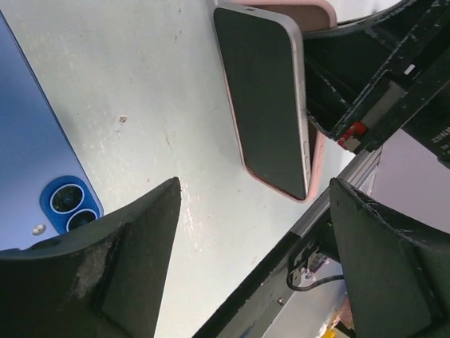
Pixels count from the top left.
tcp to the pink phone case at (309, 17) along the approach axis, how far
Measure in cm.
Roughly 10 cm.
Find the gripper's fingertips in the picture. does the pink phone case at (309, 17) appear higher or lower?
Higher.
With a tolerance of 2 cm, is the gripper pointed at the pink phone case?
No.
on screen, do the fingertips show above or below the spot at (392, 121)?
Below.
